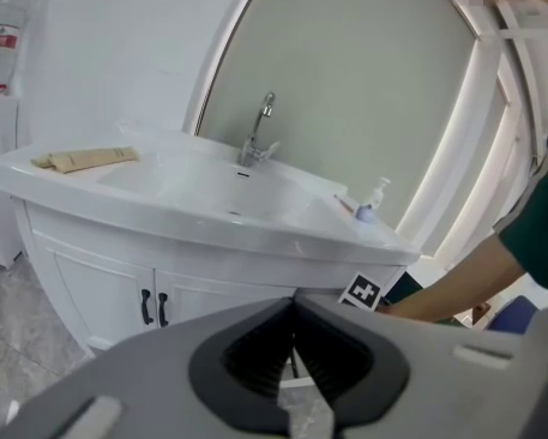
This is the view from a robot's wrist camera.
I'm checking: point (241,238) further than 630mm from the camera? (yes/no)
no

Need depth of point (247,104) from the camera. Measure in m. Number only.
0.729

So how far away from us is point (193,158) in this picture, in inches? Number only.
22.4

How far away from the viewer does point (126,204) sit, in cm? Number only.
20.7

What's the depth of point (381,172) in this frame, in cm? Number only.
102.7

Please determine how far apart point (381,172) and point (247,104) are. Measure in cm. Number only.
89.9

